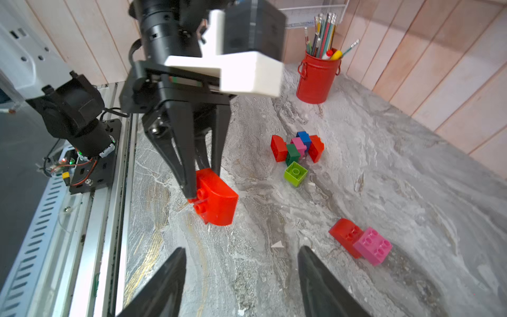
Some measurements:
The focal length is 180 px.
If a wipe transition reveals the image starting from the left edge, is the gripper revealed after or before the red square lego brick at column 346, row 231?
before
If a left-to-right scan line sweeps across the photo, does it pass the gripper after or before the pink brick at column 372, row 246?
before
